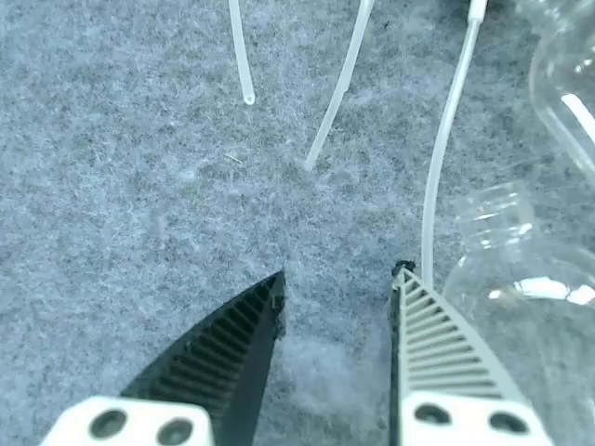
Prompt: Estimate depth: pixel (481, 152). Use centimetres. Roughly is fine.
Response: ~13 cm

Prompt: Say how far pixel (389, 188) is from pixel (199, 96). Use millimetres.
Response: ~71 mm

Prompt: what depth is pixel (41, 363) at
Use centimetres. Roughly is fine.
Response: ~15 cm

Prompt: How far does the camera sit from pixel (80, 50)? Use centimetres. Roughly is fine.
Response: ~15 cm

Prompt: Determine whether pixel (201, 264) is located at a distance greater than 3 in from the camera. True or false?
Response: True

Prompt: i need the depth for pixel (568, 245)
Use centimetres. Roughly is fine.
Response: ~13 cm

